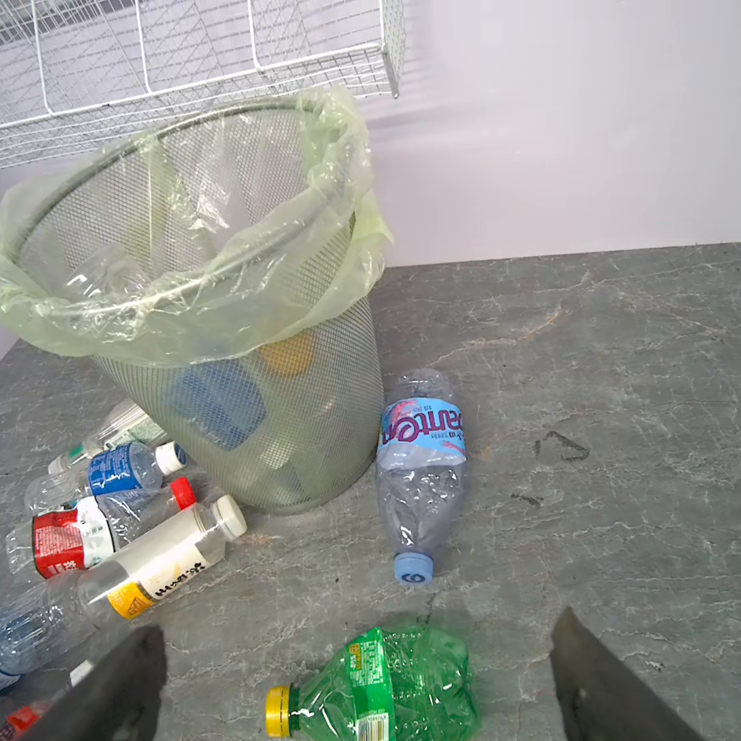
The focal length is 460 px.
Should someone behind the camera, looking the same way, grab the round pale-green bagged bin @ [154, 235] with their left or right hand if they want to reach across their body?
Right

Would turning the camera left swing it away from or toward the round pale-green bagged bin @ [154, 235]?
Toward

